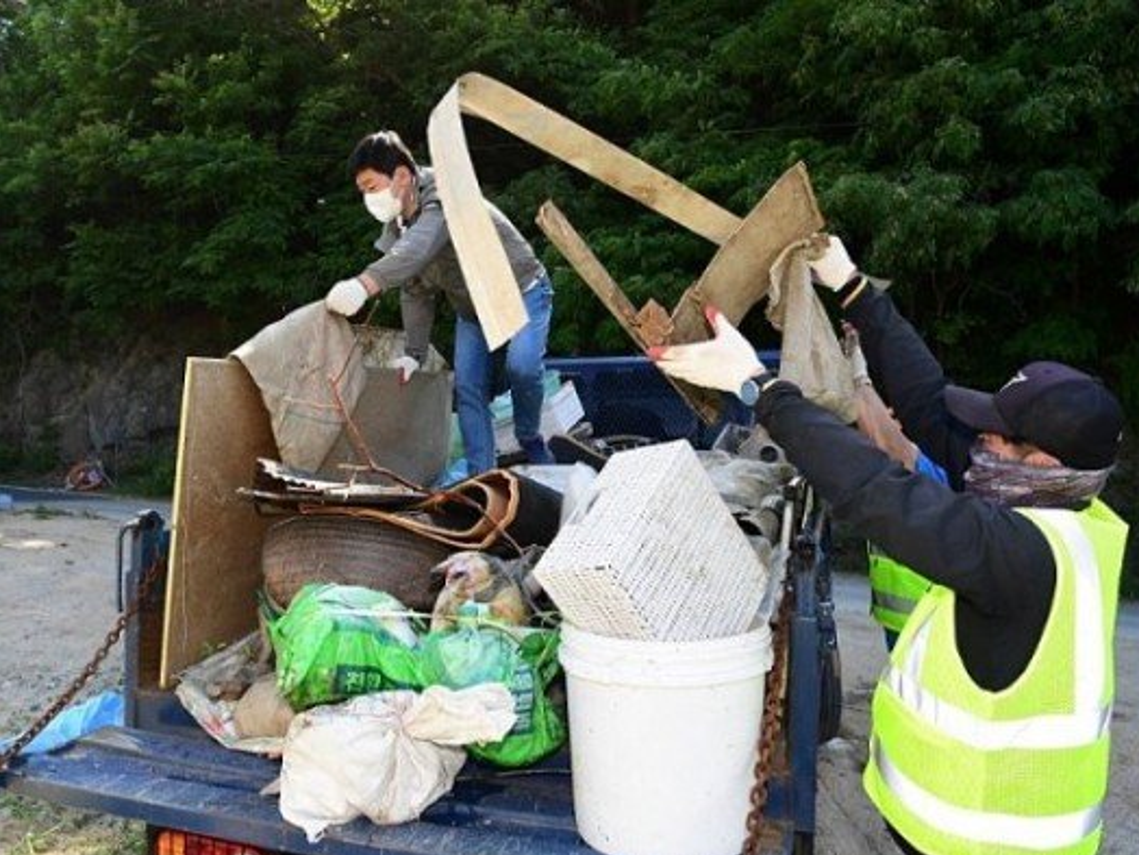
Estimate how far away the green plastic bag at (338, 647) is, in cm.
185.5
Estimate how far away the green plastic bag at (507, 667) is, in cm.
188.5
